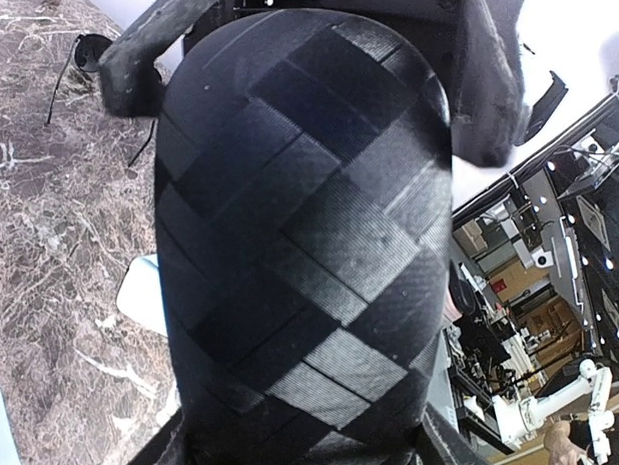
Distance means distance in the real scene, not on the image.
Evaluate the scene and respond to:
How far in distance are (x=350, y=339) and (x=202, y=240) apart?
3.2 centimetres

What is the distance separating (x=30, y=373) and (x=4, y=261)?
0.279ft

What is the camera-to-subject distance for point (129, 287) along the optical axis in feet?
0.865

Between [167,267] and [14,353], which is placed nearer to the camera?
[167,267]

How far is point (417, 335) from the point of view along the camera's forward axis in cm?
6.3

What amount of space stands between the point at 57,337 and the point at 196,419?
19.8 centimetres

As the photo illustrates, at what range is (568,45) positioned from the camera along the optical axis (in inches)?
19.39

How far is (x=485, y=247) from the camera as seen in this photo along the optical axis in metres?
5.889

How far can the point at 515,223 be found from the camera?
712 mm

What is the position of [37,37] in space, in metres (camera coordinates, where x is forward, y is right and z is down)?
(0.307, -0.361, -0.264)

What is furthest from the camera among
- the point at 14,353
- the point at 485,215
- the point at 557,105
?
the point at 485,215

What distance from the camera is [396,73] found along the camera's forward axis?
56 mm

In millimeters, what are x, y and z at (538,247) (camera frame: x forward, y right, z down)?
(724, 568, 34)

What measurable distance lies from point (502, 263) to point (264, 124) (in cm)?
645.5

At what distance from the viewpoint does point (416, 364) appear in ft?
0.213

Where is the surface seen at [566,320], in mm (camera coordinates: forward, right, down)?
(4300, 4100, 1368)

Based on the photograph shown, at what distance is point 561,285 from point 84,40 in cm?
100.6

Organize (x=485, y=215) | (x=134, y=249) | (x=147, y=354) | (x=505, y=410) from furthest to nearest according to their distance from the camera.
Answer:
1. (x=505, y=410)
2. (x=485, y=215)
3. (x=134, y=249)
4. (x=147, y=354)

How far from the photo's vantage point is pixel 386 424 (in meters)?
0.066

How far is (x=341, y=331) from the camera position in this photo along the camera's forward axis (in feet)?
0.199

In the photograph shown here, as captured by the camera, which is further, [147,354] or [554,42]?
[554,42]

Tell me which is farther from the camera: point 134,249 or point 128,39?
point 134,249
